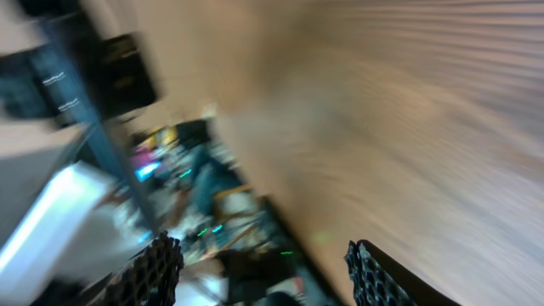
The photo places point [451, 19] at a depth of 20.0 cm.
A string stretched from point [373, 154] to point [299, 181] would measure 18.7 cm.
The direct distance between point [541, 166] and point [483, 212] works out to 5.5 cm.
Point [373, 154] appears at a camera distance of 30.3 cm.
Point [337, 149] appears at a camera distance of 35.6 cm.
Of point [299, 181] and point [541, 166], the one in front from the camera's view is point [541, 166].
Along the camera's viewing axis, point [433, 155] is 24.0 cm out.
